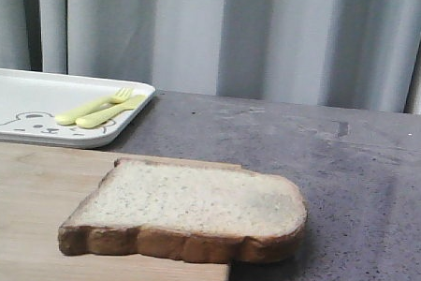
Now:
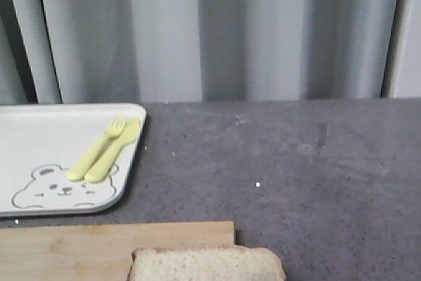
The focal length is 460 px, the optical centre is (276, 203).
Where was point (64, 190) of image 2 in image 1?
[49, 130]
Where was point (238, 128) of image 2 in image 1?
[251, 115]
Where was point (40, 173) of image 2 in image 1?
[26, 116]
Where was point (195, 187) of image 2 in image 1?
[199, 145]
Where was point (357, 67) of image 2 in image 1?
[382, 80]
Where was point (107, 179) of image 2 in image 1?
[100, 128]
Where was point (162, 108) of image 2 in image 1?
[172, 94]
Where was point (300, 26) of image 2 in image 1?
[327, 29]
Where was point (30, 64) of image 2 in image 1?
[41, 33]
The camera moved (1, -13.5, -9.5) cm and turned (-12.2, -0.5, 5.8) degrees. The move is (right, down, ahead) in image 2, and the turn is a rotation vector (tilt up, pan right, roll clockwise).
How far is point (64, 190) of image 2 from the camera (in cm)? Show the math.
Match in image 1: (49, 130)
Lens distortion: small
Corrected for the turn = (49, 130) rotated by (12.2, 0.5, -5.8) degrees = (30, 50)
Disparity in y = 50 − 190 = -140 px
Pixels from centre = 50 − 203 = -153 px
Depth = (focal length × move down − pixels from centre × move ahead) ÷ disparity = (460 × (-13.5) − (-153) × (-9.5)) ÷ (-140) = (-6210 − 1453.5) ÷ (-140) = -7663.5 ÷ (-140) = 54.7 cm
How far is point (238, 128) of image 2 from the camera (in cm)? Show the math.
Match in image 1: (251, 115)
Lens distortion: small
Corrected for the turn = (251, 115) rotated by (12.2, 0.5, -5.8) degrees = (239, 11)
Disparity in y = 11 − 128 = -117 px
Pixels from centre = 11 − 203 = -192 px
Depth = (focal length × move down − pixels from centre × move ahead) ÷ disparity = (460 × (-13.5) − (-192) × (-9.5)) ÷ (-117) = (-6210 − 1824) ÷ (-117) = -8034 ÷ (-117) = 68.7 cm
